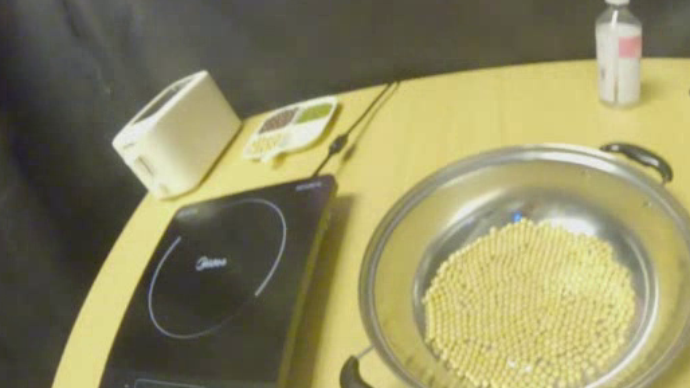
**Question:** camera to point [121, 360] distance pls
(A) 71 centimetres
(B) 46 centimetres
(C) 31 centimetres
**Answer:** B

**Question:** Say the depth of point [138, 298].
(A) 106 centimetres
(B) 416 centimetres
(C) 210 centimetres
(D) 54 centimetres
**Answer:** D

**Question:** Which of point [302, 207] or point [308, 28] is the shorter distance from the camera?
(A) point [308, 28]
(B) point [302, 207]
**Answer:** B

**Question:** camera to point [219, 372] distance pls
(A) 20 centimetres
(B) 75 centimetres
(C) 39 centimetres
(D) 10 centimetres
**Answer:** C

